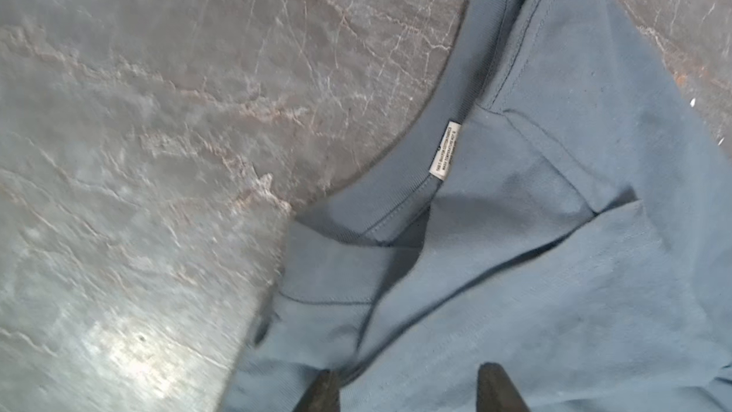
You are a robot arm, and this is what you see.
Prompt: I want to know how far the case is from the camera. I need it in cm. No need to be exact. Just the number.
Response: Not in the image

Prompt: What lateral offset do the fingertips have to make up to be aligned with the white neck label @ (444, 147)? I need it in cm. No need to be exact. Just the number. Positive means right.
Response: 2

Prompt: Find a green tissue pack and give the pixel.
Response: Not visible

